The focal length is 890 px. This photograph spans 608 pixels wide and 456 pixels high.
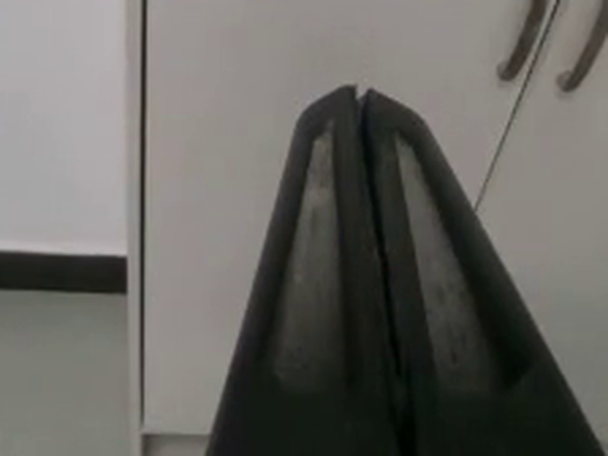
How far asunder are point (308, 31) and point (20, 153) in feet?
2.01

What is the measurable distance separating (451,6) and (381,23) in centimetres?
4.8

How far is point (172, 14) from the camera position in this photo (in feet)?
1.86

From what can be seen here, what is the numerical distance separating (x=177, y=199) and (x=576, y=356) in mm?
484

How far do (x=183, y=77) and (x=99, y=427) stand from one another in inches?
27.61

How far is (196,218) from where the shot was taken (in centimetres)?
72.4

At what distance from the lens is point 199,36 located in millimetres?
582

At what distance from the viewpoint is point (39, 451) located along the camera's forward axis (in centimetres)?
114.9

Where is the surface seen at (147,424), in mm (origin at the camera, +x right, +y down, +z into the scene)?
(-171, 211, 983)

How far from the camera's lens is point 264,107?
2.093 feet

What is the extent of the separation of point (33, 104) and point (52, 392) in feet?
1.31

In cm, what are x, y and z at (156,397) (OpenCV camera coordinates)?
(-15.6, 17.5, 94.5)

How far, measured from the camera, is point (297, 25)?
584 millimetres

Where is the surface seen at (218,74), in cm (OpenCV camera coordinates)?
(-6.0, -10.7, 61.0)

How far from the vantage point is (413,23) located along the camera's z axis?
594 mm

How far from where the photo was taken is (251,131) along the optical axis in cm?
65.6

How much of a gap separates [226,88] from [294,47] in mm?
58

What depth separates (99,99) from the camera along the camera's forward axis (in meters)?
1.02
